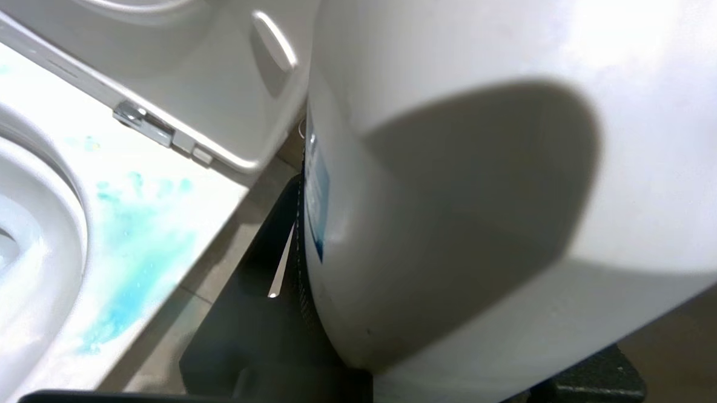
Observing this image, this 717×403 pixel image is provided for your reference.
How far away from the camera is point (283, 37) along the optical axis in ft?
0.893

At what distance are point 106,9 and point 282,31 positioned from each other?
0.132 m

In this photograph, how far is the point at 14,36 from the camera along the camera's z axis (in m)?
0.326

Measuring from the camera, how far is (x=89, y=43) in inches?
12.34

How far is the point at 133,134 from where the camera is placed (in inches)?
14.52

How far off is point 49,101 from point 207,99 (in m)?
0.147

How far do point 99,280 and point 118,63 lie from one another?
18.2 centimetres

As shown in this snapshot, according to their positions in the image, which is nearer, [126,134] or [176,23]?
[176,23]

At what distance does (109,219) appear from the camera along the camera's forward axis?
338 mm

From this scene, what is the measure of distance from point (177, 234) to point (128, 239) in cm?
4.0

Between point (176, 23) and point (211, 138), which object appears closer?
point (176, 23)

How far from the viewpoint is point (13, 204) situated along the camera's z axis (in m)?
0.403

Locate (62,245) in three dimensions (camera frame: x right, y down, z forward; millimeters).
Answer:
(-298, 44, 385)

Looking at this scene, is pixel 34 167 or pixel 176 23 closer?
pixel 176 23

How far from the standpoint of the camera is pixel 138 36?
298mm

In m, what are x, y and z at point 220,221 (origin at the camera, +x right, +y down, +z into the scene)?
(-0.139, 0.020, 0.390)

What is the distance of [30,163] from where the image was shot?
35.7 cm

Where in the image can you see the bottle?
(481,168)
